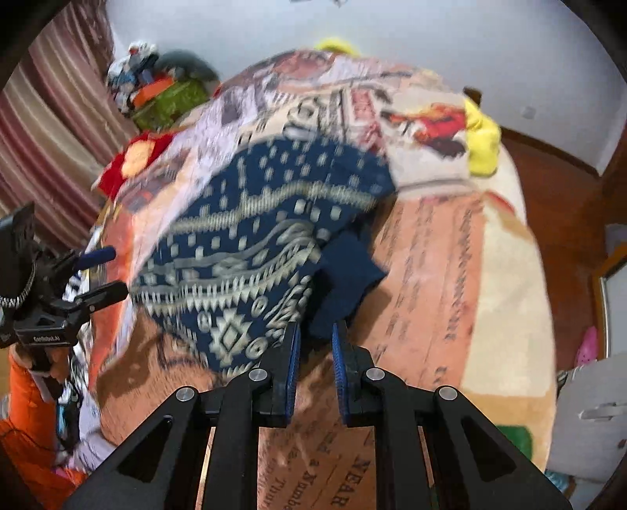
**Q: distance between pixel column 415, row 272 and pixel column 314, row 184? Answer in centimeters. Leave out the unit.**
12.7

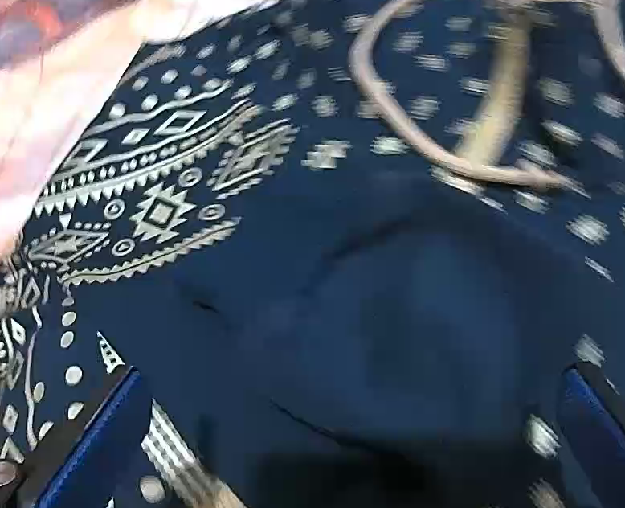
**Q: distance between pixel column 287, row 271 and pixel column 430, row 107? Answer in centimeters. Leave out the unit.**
10.0

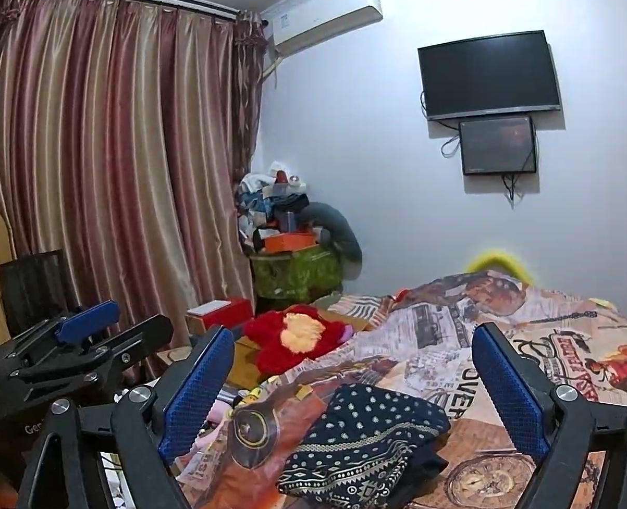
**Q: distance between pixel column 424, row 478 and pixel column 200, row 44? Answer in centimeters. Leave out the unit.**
254.7

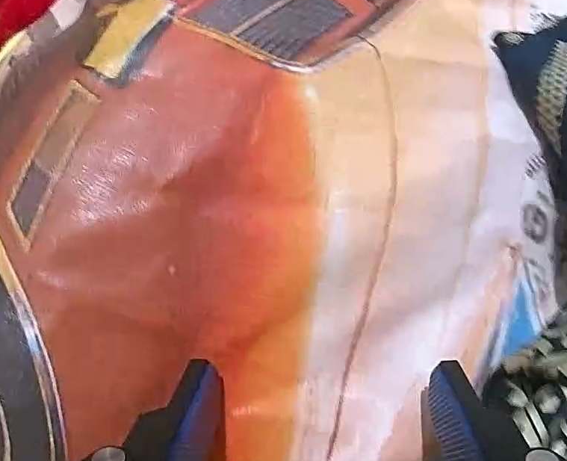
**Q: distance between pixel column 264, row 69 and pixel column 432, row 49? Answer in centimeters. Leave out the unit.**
7.6

